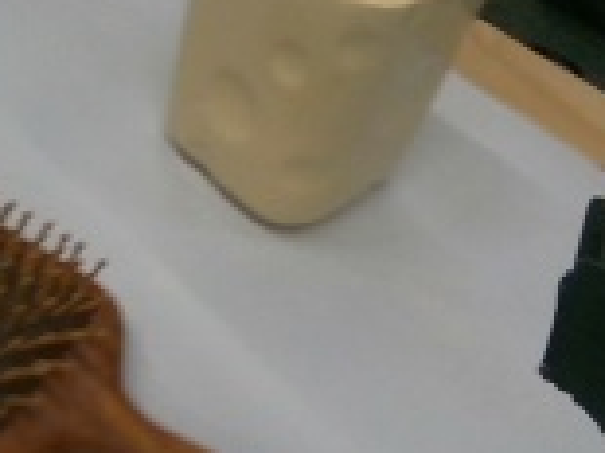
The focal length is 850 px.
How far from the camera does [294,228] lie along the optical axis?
0.349 m

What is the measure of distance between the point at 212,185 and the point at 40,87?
0.091 metres

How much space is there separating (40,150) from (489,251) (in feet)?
0.619

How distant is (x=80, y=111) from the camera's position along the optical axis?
359 millimetres

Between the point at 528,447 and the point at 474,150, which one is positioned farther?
the point at 474,150

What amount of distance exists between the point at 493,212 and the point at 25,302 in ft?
0.708

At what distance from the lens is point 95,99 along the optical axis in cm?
36.8

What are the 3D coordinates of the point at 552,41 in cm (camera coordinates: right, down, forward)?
(48.7, -37.5, 183.3)

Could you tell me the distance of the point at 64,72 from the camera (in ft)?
1.228

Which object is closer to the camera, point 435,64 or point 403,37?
point 403,37

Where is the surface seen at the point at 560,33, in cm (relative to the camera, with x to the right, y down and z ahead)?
(51.0, -39.7, 186.5)

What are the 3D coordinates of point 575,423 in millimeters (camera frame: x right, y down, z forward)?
(90, 67, 320)

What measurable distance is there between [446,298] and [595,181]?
12.0 centimetres

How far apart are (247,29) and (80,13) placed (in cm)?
15.4

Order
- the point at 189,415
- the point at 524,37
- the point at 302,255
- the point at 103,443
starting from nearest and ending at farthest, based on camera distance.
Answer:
the point at 103,443
the point at 189,415
the point at 302,255
the point at 524,37

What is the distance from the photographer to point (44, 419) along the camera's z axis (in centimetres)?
24.0

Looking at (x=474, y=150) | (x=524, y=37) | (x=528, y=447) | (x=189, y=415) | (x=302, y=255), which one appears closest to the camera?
(x=189, y=415)

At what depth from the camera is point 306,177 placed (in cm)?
31.8

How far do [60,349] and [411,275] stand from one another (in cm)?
15.0

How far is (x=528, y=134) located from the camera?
17.23 inches

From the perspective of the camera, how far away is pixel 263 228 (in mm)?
343

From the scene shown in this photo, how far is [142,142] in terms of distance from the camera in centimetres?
35.8

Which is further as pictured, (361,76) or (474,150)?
(474,150)
